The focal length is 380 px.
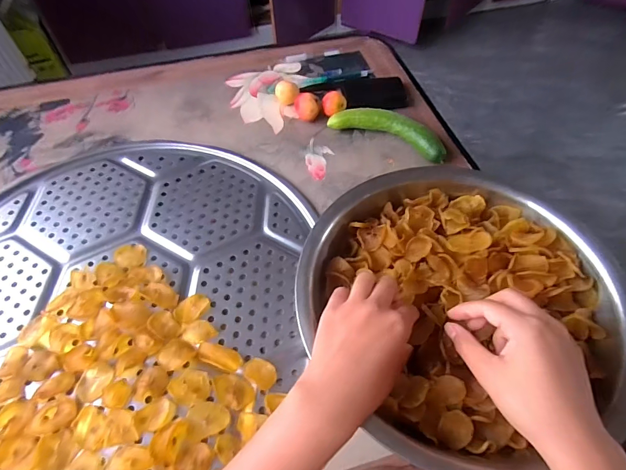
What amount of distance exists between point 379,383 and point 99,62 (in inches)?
85.44

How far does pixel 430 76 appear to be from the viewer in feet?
5.837

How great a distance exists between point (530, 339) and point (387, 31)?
1974 millimetres

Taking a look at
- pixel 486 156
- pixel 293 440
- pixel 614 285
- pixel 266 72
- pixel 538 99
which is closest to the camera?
pixel 293 440

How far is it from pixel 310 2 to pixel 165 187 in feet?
8.039

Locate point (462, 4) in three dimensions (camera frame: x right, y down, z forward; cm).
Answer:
(78.7, -121.2, 199.7)

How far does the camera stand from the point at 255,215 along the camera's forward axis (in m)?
0.519

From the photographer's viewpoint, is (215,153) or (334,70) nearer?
(215,153)

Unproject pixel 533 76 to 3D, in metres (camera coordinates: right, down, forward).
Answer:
(1.213, -0.869, 2.083)

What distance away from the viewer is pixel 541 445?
0.816 feet

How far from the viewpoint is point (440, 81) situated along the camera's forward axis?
1759 mm

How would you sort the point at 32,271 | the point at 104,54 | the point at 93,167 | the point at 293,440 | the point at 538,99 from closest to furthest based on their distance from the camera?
1. the point at 293,440
2. the point at 32,271
3. the point at 93,167
4. the point at 104,54
5. the point at 538,99

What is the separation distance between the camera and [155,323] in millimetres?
421

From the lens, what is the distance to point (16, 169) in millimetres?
570

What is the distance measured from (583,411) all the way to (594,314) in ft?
0.516

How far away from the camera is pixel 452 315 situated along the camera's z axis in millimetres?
338

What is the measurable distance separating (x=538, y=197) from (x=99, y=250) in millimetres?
1376

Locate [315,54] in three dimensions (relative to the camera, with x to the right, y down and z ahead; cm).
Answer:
(0.6, -34.6, 72.8)

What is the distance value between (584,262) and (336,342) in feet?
0.912

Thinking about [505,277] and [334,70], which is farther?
[334,70]

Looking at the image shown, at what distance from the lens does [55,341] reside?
0.418 meters

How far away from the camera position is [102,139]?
610mm

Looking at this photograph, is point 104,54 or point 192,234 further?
point 104,54
